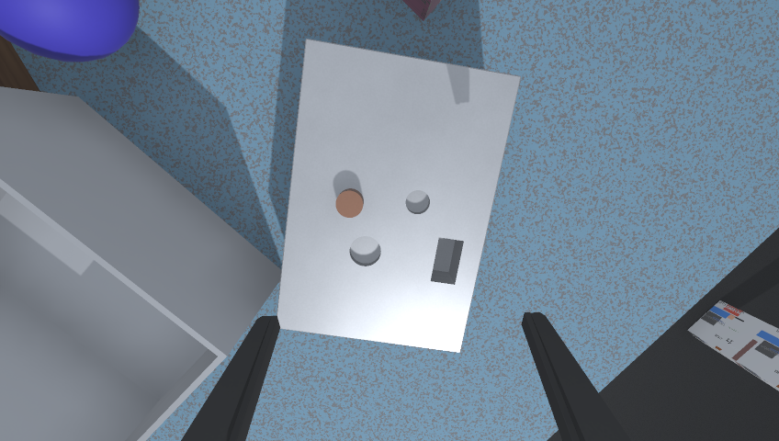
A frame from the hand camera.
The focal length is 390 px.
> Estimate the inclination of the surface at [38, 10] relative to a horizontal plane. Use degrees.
36 degrees.
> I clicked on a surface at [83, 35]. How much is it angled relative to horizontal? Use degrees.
66 degrees.
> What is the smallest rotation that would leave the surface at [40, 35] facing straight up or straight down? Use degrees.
52 degrees.
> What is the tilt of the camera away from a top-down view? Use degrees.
12 degrees.
